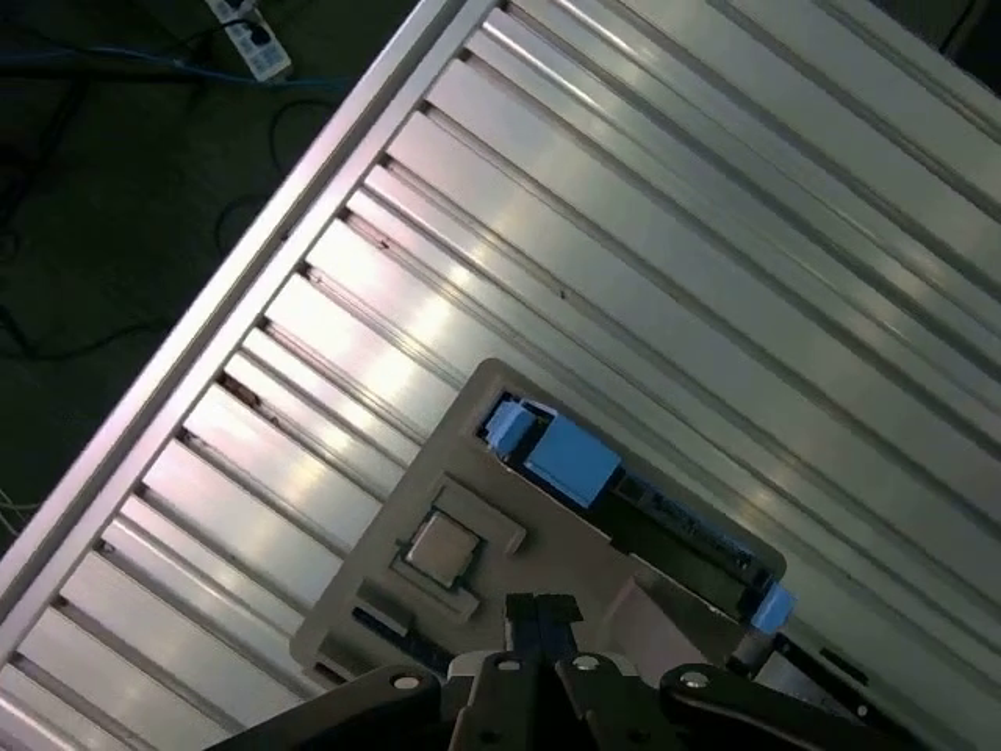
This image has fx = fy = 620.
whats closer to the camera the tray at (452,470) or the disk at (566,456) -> the disk
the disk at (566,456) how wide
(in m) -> 0.026 metres
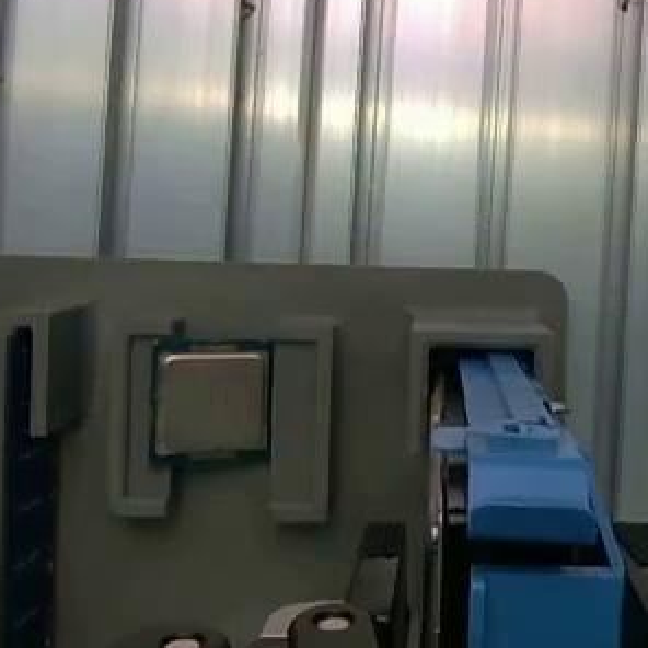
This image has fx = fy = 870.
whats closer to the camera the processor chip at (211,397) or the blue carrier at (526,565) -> the blue carrier
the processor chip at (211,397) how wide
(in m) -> 0.032 metres
